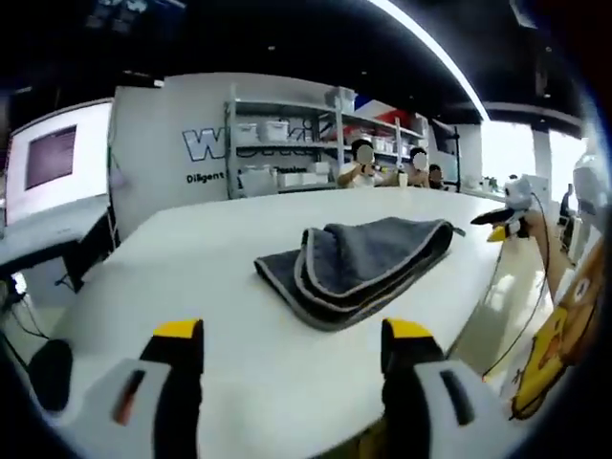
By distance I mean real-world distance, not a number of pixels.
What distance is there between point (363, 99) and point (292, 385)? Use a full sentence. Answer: The distance from point (363, 99) to point (292, 385) is 4.709 meters.
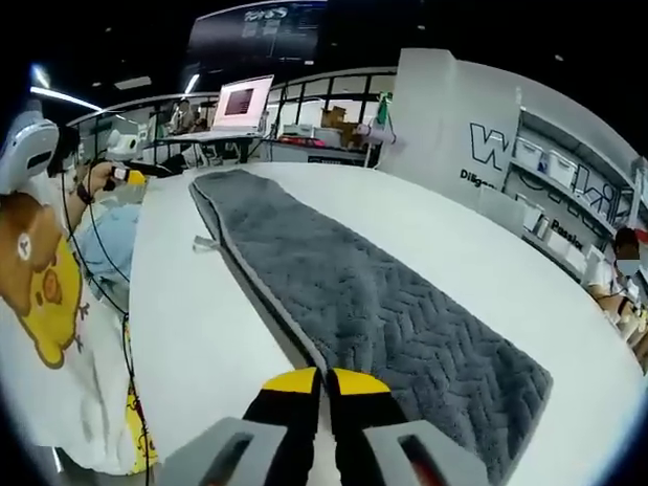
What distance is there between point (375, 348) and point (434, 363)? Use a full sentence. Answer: The distance from point (375, 348) to point (434, 363) is 0.050 meters.
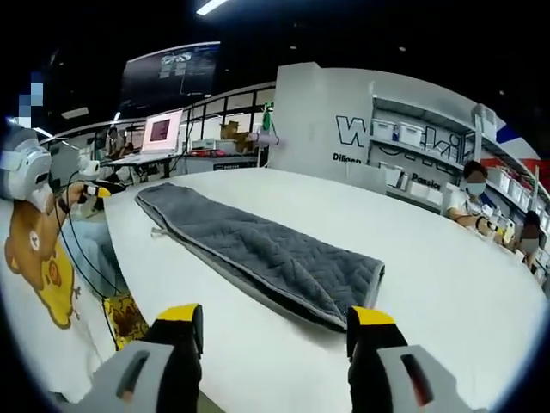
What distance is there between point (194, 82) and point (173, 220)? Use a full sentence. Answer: The distance from point (194, 82) to point (173, 220) is 0.766 meters.
